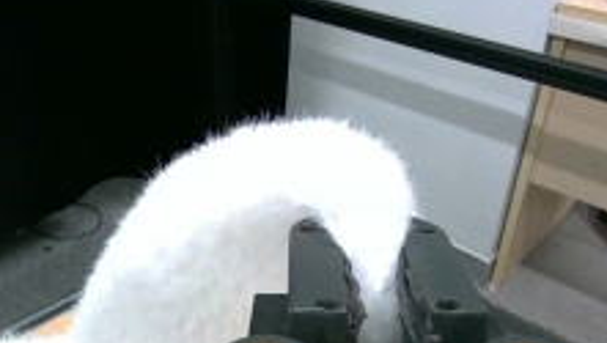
1. Which one is farther, camera-wise: the spot at (495, 86) or the spot at (179, 56)? Answer in a sentence.
The more distant is the spot at (179, 56).
2. What's the distance from my viewpoint to the spot at (254, 56)? Answer in a sentence.
I'd say 1.54 meters.
3. Camera-to-spot at (572, 220) range? Tell me briefly.
Roughly 1.84 meters.
4. From the camera, how far is the spot at (556, 289)? Answer in a sentence.
That's 1.55 meters.
5. What's the camera depth reading for the spot at (89, 157)? Tell me briefly.
Estimated at 1.67 meters.
6. What depth does the camera see the spot at (471, 182) at? Answer in a sentence.
It's roughly 1.50 meters from the lens.
7. Let me check the distance from the spot at (471, 182) to the spot at (254, 56). Answer in a sentence.
They're about 0.63 meters apart.
